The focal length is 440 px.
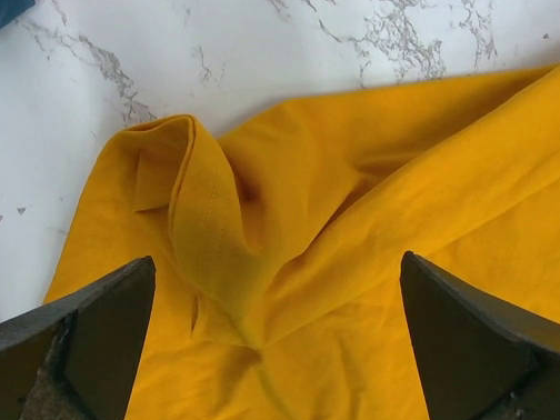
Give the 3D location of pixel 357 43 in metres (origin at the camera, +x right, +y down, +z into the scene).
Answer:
(0.044, -0.096, 0.250)

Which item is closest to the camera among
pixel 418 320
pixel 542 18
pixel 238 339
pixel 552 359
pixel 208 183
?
pixel 552 359

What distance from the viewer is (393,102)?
0.254m

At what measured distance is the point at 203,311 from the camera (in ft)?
0.702

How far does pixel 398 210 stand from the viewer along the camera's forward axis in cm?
23.7

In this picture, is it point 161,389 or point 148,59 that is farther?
point 161,389

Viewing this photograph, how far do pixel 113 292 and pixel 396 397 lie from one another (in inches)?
9.09

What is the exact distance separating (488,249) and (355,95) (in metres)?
0.128

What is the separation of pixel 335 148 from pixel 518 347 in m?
0.184

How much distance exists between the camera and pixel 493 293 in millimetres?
273

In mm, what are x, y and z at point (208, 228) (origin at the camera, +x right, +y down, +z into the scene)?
(-29, 7, 175)

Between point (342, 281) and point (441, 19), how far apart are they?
16.6cm

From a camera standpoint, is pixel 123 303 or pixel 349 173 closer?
pixel 123 303

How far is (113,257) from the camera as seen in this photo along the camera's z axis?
23.7cm

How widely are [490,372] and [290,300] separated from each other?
148mm

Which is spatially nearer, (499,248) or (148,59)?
(148,59)

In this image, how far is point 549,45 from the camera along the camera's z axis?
272 mm

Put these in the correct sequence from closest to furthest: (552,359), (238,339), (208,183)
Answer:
(552,359), (208,183), (238,339)

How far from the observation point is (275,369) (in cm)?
25.9

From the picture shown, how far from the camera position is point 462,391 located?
0.327 ft

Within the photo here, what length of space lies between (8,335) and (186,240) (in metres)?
0.095

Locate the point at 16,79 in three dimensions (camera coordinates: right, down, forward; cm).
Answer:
(-13.5, -6.7, 22.1)

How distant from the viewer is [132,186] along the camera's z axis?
0.234m
